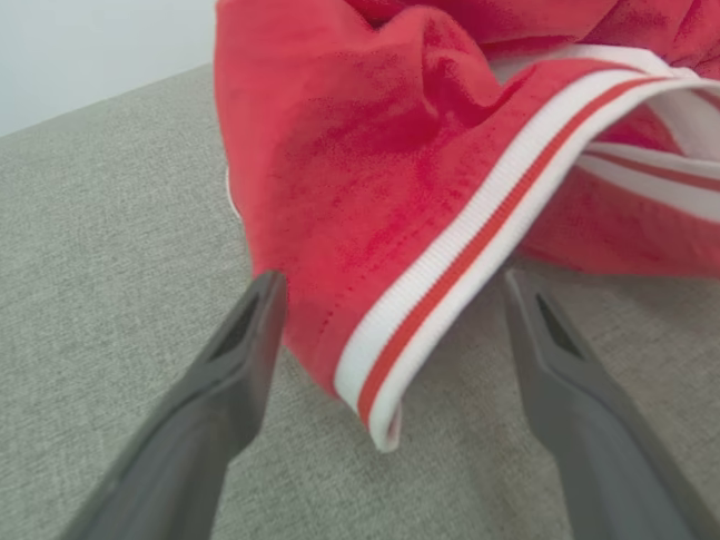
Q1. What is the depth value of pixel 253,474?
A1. About 5.6 in.

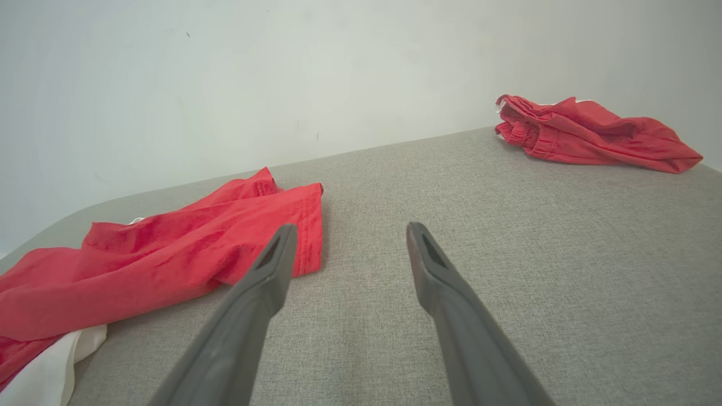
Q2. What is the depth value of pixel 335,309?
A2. About 8.0 in.

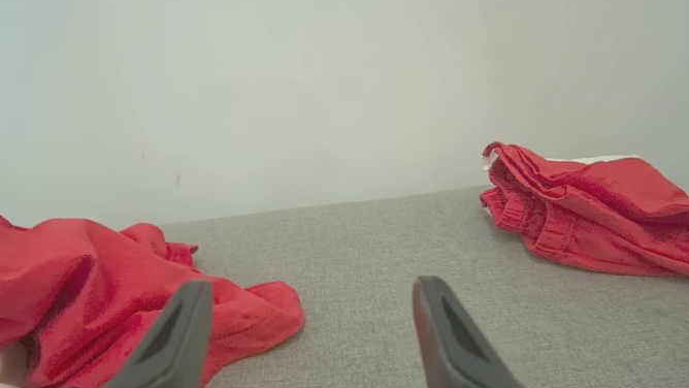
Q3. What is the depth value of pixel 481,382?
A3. About 3.1 in.

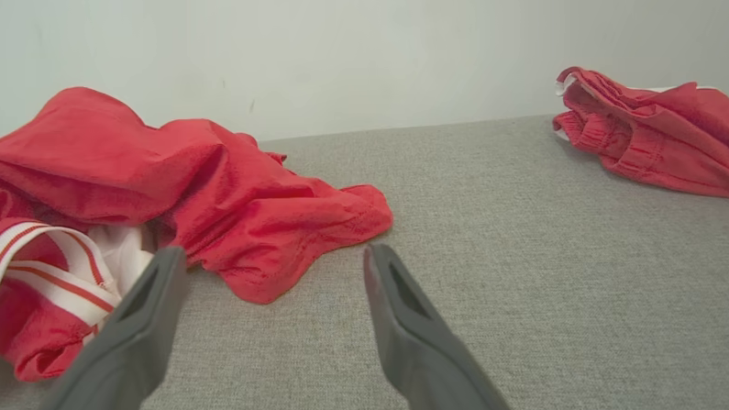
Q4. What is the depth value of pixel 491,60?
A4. About 23.8 in.

